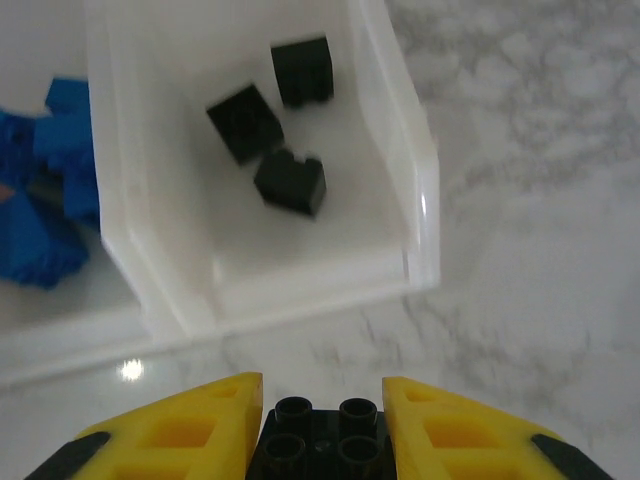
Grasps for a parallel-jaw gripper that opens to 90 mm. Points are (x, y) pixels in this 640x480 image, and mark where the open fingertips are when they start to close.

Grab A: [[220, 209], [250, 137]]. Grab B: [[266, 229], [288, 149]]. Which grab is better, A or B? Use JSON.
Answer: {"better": "B", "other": "misses"}

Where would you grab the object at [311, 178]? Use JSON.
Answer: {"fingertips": [[281, 246], [312, 142]]}

